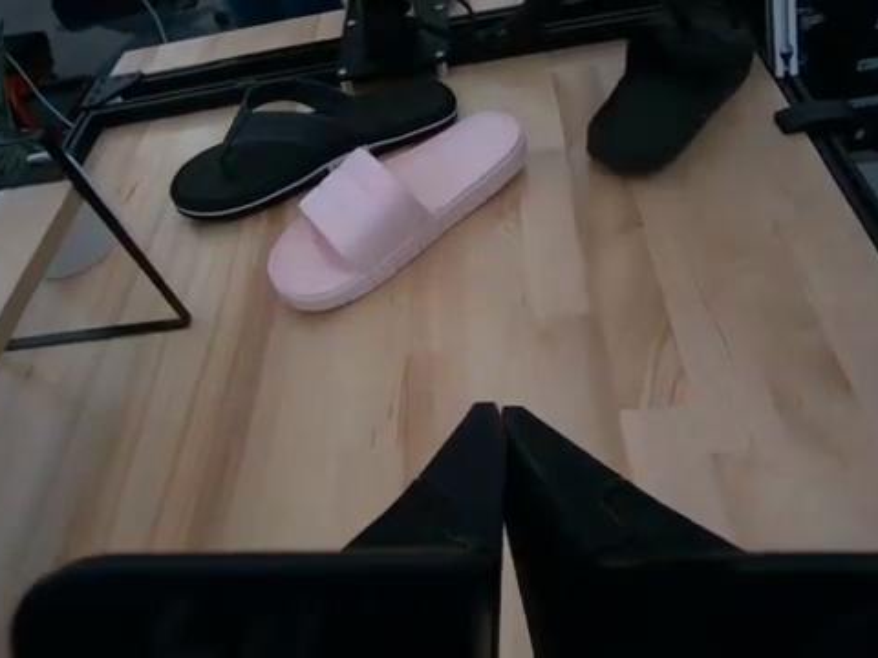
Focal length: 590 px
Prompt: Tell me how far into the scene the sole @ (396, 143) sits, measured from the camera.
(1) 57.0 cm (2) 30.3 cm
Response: (1) 57.0 cm

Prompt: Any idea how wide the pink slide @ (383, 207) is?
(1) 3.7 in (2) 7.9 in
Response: (1) 3.7 in

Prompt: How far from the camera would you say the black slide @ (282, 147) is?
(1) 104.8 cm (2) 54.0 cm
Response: (2) 54.0 cm

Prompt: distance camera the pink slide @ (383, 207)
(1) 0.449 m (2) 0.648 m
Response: (1) 0.449 m

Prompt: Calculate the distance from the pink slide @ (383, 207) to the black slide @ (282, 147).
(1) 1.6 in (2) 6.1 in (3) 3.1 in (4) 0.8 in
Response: (2) 6.1 in

